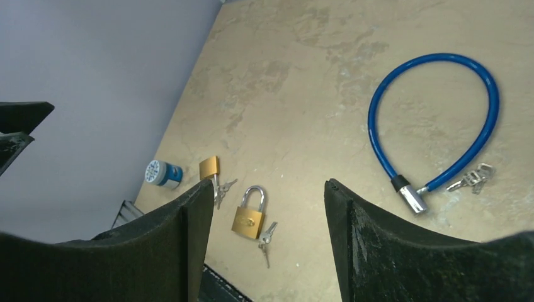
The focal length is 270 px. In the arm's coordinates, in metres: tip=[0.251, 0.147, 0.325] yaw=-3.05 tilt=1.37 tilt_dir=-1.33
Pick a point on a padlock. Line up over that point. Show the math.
Padlock: at (247, 224)
Going straight down, the gripper lands at: (405, 241)
Offset right in the picture ~ -0.272 m
Offset up in the picture ~ 0.048 m
Picture right, in the arm's axes = (cos(yaw), sin(yaw)) = (cos(-3.05), sin(-3.05)) = (-0.996, -0.091)
Picture up, in the arm's axes = (-sin(yaw), cos(yaw)) = (0.091, -0.996)
Move = offset right * picture right + offset up * picture up = -0.272 * (-0.996, -0.091) + 0.048 * (0.091, -0.996) = (0.275, -0.023) m
New position = tip + move = (0.251, 0.147) + (0.275, -0.023) = (0.526, 0.124) m
Length of the move = sqrt(0.275**2 + (-0.023)**2) = 0.276 m
Lined up before moving (within 0.02 m)? 0.276 >= 0.02, so no
